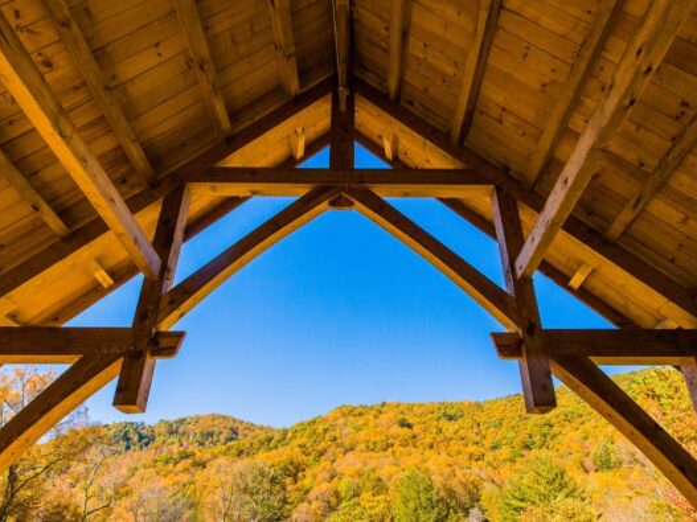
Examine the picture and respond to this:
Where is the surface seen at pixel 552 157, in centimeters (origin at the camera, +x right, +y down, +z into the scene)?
(141, -72, 298)

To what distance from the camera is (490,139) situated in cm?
329

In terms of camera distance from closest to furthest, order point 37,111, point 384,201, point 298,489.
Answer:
point 37,111 → point 384,201 → point 298,489

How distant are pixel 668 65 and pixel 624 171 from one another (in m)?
0.68

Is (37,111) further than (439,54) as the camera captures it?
No

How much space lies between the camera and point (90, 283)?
3.40 metres

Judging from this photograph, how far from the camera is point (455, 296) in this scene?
38091 millimetres

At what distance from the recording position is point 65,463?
12789mm

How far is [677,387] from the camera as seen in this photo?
44.4 ft

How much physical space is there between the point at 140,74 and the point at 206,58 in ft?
1.42

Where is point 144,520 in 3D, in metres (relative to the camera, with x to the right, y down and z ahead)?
(-9.13, 11.59, 18.71)

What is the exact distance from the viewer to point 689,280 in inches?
109

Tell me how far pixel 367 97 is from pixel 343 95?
0.25 meters

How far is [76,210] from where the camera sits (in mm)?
2852

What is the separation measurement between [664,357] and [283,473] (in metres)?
23.8

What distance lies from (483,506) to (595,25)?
24.2 metres

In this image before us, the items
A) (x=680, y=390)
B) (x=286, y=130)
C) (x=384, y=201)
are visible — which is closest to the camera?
(x=384, y=201)

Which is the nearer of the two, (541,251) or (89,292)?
(541,251)

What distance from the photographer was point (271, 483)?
22693mm

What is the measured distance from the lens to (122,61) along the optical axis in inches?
101

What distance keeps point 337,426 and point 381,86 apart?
25142 mm

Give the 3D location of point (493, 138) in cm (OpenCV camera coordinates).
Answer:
(110, -94, 325)
